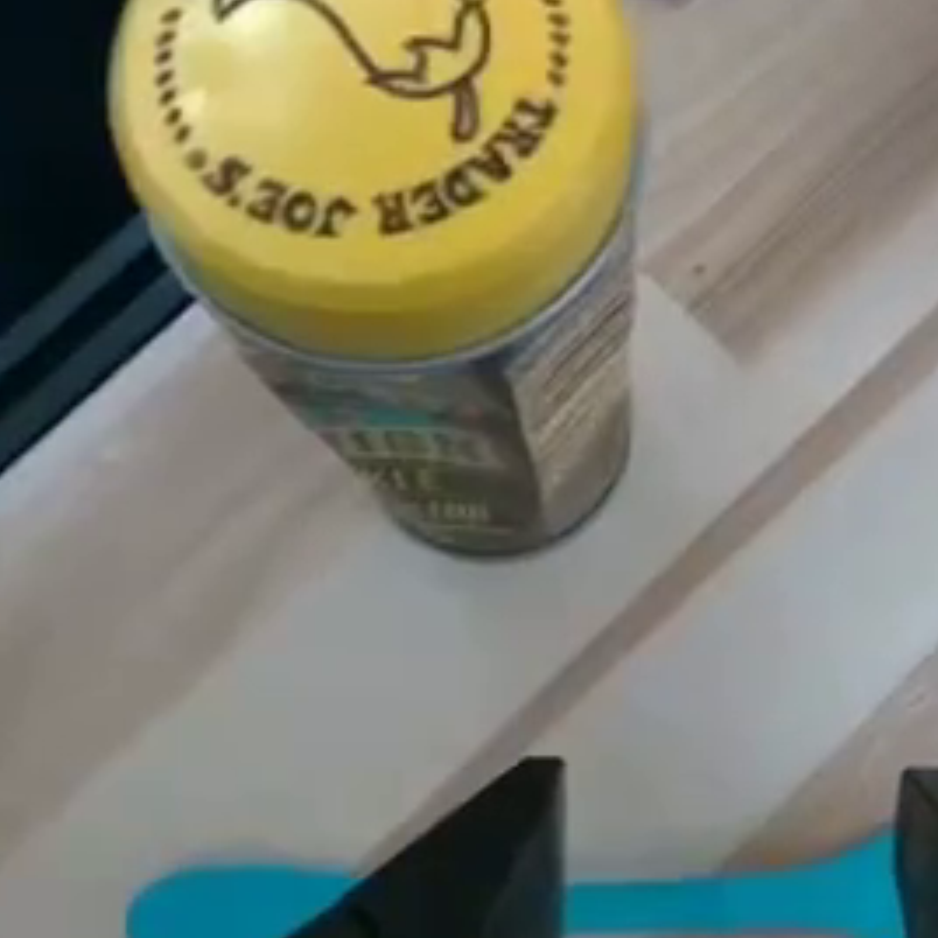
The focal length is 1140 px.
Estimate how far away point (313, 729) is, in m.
0.201
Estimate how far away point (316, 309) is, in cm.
10.2
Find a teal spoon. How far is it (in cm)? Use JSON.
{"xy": [215, 915], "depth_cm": 19.3}
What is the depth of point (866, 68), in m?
0.219
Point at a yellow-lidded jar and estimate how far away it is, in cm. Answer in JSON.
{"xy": [376, 127], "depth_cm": 10.0}
